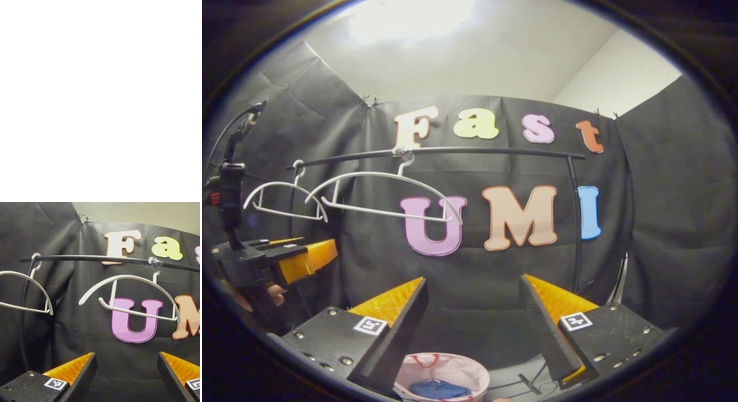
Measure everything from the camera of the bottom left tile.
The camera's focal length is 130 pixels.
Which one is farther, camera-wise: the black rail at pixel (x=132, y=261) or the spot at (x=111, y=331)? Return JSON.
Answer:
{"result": "spot at (x=111, y=331)"}
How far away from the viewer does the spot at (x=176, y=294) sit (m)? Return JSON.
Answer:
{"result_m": 0.601}
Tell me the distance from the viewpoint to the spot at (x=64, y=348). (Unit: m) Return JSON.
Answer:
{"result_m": 0.652}
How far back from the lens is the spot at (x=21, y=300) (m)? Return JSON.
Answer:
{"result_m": 0.302}
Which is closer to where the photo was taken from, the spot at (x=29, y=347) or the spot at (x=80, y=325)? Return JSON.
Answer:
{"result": "spot at (x=29, y=347)"}
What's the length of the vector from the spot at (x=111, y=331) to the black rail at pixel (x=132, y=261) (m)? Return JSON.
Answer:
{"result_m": 0.462}
